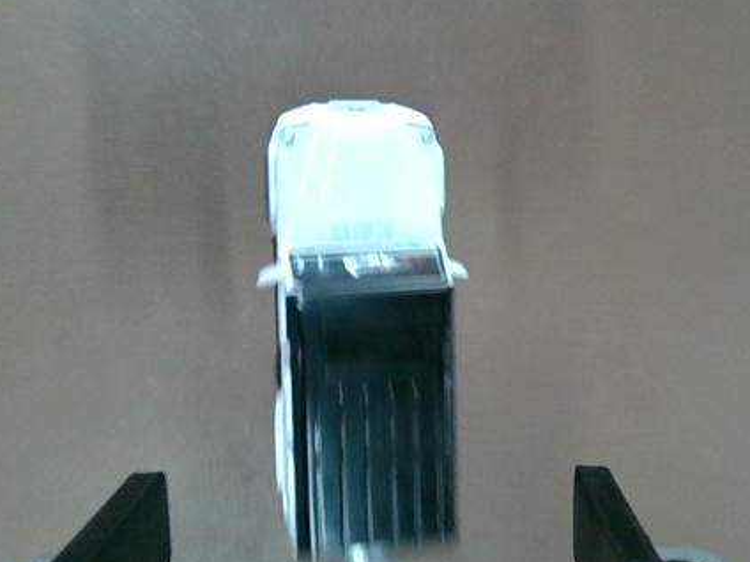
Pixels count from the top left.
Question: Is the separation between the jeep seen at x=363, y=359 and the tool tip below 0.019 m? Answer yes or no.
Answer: No

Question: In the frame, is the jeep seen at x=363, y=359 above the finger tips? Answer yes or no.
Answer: Yes

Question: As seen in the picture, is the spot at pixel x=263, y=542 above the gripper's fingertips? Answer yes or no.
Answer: No

